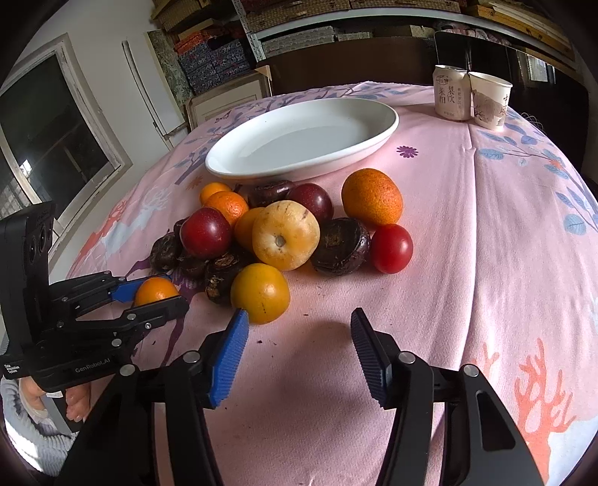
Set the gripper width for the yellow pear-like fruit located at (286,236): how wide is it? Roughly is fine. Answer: Roughly 42 millimeters
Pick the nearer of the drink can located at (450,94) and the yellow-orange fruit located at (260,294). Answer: The yellow-orange fruit
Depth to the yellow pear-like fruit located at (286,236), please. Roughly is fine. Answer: Roughly 132 millimeters
